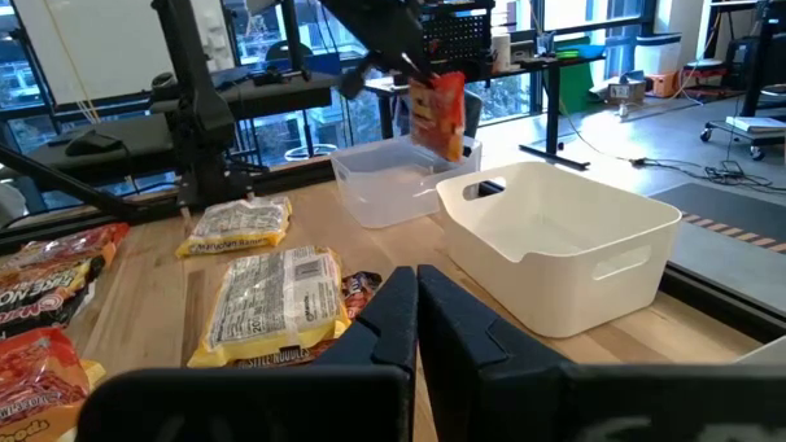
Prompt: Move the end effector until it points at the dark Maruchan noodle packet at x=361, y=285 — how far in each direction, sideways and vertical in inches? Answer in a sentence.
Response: The planar move that aligns the end effector with the dark Maruchan noodle packet at x=361, y=285 is 1.1 inches left and 5.5 inches down.

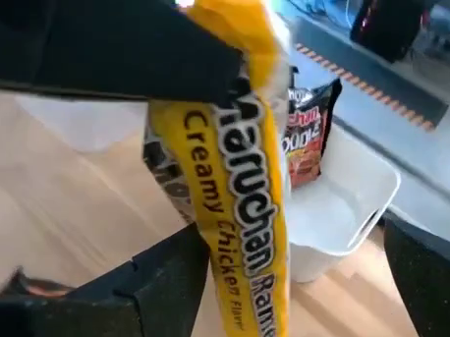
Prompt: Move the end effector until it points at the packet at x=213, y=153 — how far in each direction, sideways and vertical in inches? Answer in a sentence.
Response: The planar move that aligns the end effector with the packet at x=213, y=153 is 1.0 inches left and 1.3 inches up.

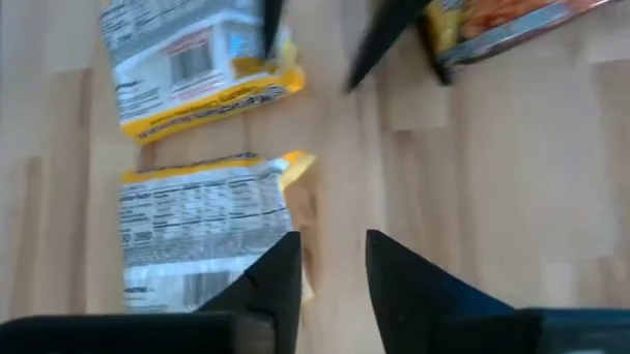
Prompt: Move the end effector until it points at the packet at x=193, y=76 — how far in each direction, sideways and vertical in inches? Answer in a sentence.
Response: The planar move that aligns the end effector with the packet at x=193, y=76 is 3.3 inches left and 1.8 inches up.

